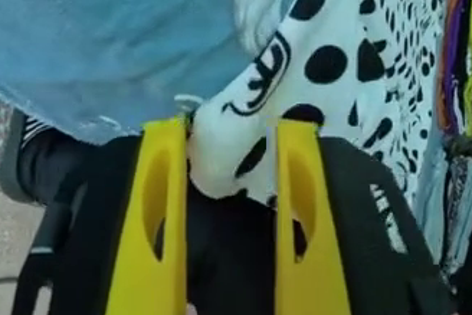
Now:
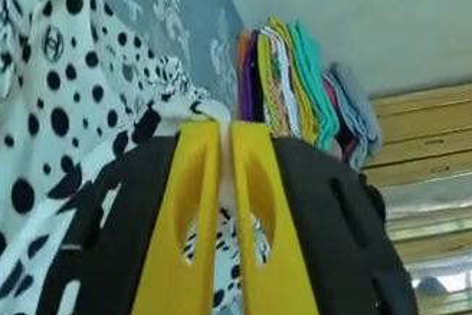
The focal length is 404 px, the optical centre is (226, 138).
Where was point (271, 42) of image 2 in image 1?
out of view
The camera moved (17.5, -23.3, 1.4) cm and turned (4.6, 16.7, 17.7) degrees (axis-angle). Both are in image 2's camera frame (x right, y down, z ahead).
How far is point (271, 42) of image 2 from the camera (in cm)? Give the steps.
Same point in image 1: out of view, so can't triangulate
Depth by eye ~ 130.8 cm
